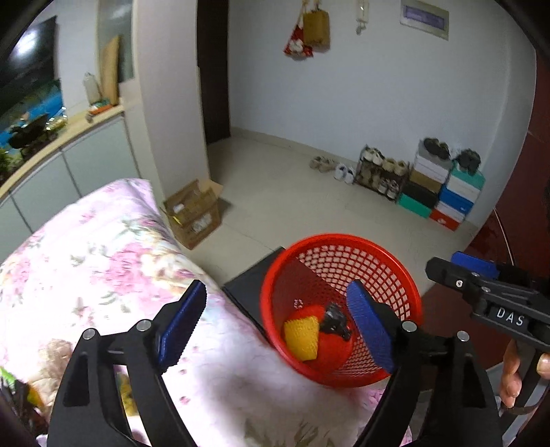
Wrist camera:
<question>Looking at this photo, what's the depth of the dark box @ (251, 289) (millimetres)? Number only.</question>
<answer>416</answer>
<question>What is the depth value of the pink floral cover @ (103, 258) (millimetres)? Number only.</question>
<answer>223</answer>
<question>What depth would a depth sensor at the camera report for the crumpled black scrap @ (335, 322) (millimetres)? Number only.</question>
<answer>338</answer>
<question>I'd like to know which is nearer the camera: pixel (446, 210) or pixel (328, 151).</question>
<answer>pixel (446, 210)</answer>
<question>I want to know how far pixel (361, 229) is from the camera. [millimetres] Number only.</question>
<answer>1268</answer>
